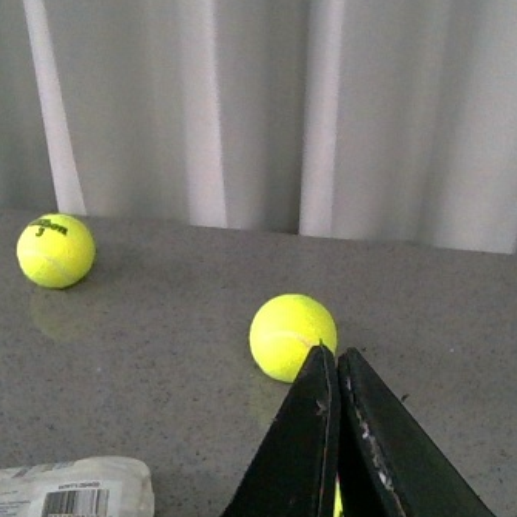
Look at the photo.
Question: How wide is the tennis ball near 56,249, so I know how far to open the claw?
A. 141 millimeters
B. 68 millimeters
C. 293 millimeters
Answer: B

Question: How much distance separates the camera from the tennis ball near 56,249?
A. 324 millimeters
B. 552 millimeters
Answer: B

